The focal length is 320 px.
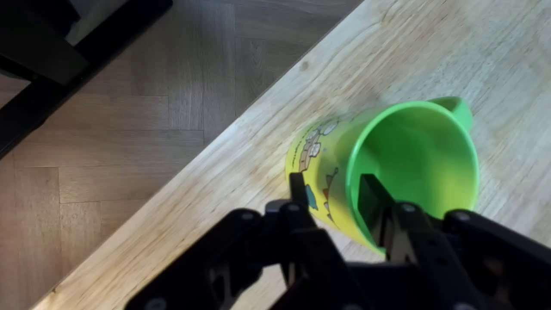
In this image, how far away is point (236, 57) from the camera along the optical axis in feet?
2.95

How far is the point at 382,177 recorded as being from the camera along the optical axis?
0.25 metres

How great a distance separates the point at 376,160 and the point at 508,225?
0.18 metres

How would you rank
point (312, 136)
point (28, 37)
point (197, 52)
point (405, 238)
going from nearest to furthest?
point (405, 238) → point (312, 136) → point (28, 37) → point (197, 52)

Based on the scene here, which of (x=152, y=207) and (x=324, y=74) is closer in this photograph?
(x=152, y=207)

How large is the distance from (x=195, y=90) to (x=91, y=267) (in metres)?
0.72

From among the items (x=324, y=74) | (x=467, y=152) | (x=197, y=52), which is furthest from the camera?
(x=197, y=52)

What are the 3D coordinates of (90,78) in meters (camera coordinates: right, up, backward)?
(-0.464, 0.194, -0.786)

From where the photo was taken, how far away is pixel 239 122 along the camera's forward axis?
23.4cm

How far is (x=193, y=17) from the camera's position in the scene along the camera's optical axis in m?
0.86

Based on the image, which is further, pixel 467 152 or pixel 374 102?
pixel 374 102

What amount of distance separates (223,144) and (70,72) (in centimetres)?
62.1

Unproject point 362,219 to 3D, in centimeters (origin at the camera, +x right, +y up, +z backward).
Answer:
(4.3, -3.2, -15.8)

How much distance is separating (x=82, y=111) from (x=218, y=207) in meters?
0.73

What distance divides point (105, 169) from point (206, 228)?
70.4cm

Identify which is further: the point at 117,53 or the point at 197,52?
the point at 197,52

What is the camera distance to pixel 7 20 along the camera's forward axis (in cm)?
41.0

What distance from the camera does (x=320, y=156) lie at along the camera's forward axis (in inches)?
7.28

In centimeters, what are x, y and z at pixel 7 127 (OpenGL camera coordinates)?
(-61.6, 6.7, -72.3)

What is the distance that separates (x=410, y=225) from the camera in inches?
4.41

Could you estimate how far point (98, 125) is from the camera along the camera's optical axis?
80.7 centimetres

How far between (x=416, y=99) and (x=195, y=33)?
2.429 feet

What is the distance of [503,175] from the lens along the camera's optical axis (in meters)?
0.31
